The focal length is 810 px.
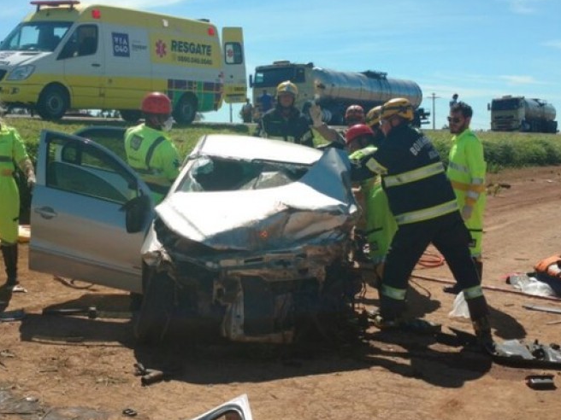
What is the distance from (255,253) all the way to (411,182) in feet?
5.40

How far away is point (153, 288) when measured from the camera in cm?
609

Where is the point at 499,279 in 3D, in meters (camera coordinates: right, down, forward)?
(2.58, 0.82, 9.66)

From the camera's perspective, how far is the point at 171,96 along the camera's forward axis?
2226 cm

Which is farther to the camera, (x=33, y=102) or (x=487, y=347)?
(x=33, y=102)

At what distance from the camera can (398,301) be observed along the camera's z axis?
22.4 feet

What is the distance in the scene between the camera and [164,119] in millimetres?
7950

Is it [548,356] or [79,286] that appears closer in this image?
[548,356]

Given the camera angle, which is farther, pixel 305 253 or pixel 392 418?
pixel 305 253

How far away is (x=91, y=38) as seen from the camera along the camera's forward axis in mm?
19340

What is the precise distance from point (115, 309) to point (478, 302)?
3.40 meters

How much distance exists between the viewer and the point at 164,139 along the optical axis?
7861 mm

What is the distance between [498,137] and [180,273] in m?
28.0

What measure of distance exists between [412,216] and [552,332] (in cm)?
174

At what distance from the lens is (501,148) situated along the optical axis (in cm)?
2446

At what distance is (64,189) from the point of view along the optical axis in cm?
744

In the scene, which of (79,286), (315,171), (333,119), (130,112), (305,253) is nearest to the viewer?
(305,253)

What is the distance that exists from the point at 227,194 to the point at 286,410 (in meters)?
2.18

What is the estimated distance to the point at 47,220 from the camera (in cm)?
729

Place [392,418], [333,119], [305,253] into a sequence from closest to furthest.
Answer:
[392,418] → [305,253] → [333,119]

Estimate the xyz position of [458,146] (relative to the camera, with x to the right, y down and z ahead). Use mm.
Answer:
(1840, -658, 8455)

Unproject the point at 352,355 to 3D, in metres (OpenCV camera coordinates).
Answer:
(0.55, 1.11, 6.24)

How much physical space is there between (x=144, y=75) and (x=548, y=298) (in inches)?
574
